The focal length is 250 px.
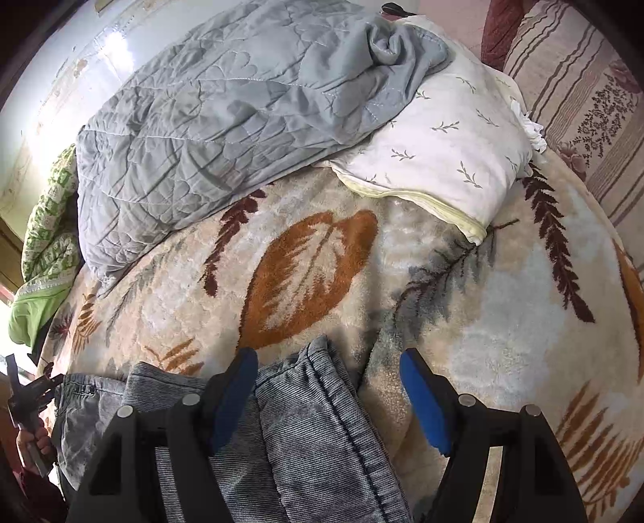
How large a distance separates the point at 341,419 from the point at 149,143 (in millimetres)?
359

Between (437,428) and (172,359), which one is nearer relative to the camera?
(437,428)

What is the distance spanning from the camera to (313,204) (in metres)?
0.262

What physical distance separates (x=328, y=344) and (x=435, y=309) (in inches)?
3.23

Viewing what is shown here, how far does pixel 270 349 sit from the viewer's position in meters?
0.193

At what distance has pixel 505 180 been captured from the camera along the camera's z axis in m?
0.158

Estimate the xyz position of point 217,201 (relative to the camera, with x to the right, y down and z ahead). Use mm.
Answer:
(-139, -105, 281)

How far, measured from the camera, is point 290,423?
5.39 inches

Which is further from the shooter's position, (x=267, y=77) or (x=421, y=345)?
(x=267, y=77)

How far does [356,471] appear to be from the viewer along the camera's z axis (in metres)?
0.108

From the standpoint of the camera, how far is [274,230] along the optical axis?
257 mm

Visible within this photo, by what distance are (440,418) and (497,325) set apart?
0.116 m

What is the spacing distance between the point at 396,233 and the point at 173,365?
10.02 inches

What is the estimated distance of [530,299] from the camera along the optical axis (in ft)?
0.471

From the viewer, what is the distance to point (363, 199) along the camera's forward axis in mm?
243

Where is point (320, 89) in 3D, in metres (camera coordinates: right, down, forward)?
(-0.005, -0.183, 0.179)

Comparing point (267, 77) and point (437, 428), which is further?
point (267, 77)
